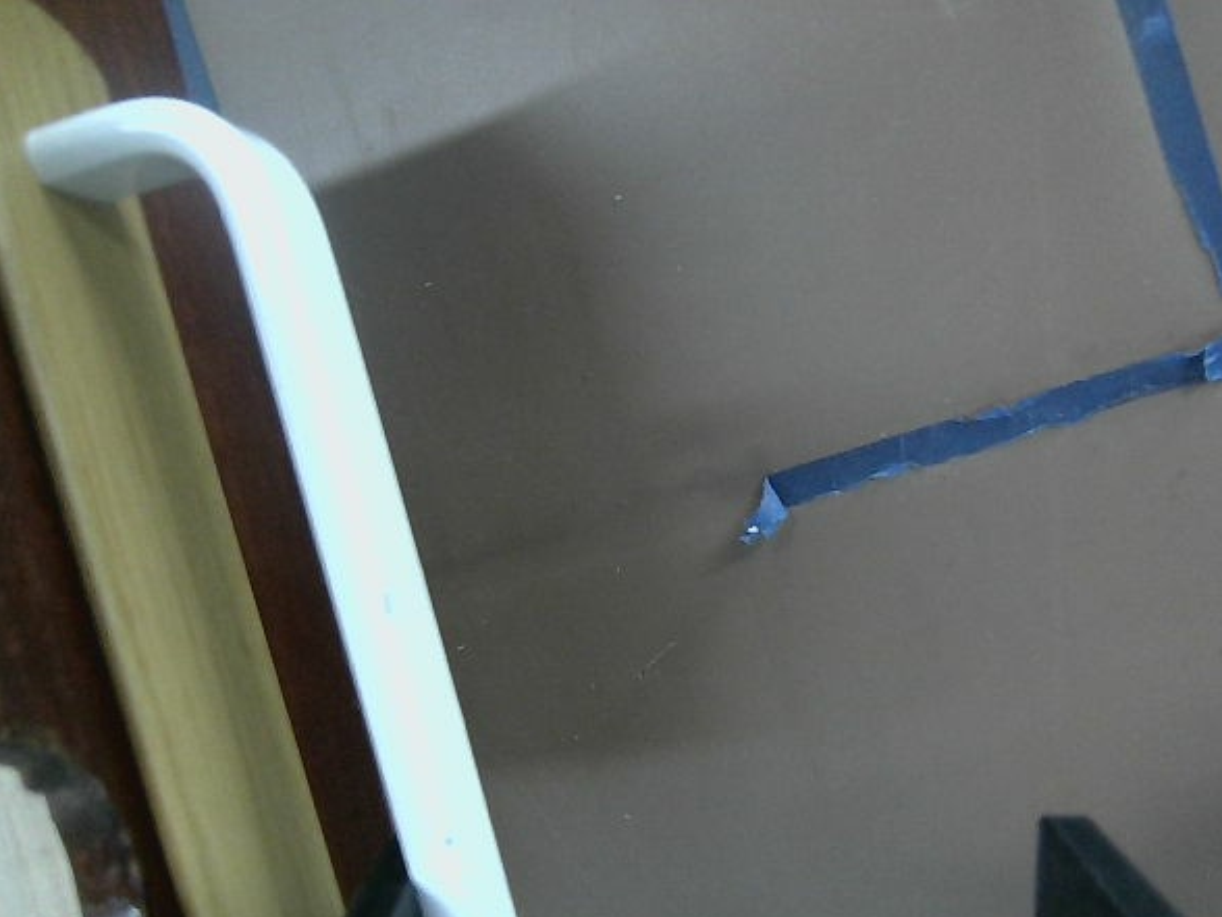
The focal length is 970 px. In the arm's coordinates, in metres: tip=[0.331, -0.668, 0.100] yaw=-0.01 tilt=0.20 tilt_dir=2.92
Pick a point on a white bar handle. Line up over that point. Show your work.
White bar handle: pixel (113, 152)
Spot straight below the gripper: (788, 692)
Offset right in the picture ~ -0.080 m
Offset up in the picture ~ 0.108 m
Picture right, in the arm's axes = (cos(yaw), sin(yaw)) = (cos(-0.01), sin(-0.01)) = (1.000, -0.010)
Picture up, in the arm's axes = (-sin(yaw), cos(yaw)) = (0.010, 1.000)
Move = offset right * picture right + offset up * picture up = -0.080 * (1.000, -0.010) + 0.108 * (0.010, 1.000) = (-0.079, 0.109) m
New position = tip + move = (0.331, -0.668) + (-0.079, 0.109) = (0.252, -0.559) m
Length of the move = sqrt((-0.079)**2 + 0.109**2) = 0.135 m
Lined up already (within 0.02 m)? 0.135 >= 0.02, so no
